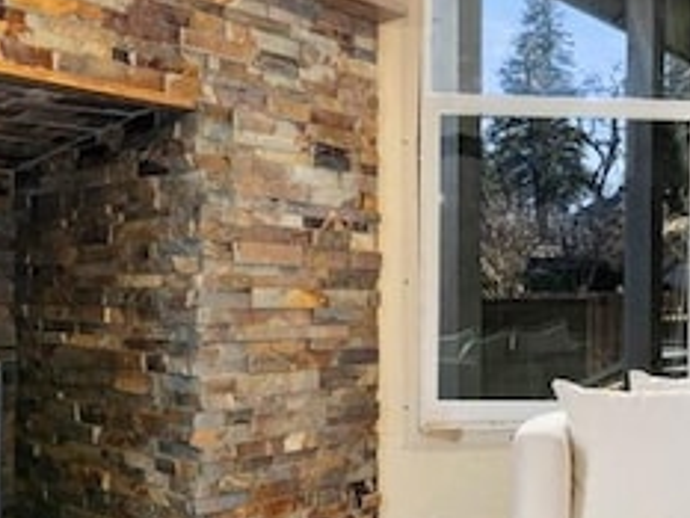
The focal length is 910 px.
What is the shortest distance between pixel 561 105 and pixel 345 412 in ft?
4.03

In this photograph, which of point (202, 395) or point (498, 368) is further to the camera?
point (498, 368)

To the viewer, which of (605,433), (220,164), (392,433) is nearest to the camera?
(605,433)

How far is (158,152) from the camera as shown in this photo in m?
2.27

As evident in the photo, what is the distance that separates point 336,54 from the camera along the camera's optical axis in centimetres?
253

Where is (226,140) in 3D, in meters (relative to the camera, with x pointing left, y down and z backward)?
(0.29, -0.28, -2.23)

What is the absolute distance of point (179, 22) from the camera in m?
2.14

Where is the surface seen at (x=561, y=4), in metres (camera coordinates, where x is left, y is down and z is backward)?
(-0.70, -0.81, -2.98)

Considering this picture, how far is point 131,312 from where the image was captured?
232 cm

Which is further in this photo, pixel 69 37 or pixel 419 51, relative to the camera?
pixel 419 51

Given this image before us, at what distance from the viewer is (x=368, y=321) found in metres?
2.59

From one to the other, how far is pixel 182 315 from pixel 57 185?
26.3 inches

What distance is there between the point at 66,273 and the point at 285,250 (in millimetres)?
655

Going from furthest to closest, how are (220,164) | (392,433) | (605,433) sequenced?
(392,433) → (220,164) → (605,433)

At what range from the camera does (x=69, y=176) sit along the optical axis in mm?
2540

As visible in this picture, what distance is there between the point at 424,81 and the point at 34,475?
5.50 ft

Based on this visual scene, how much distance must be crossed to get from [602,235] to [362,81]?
976mm

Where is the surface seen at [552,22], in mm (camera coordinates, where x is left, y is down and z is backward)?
(-663, -752, -2965)

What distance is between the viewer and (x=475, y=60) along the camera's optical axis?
2.91 metres

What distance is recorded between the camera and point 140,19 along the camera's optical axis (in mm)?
2072

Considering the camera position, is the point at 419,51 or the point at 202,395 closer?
the point at 202,395

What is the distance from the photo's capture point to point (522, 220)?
292cm

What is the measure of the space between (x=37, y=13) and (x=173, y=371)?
0.86m
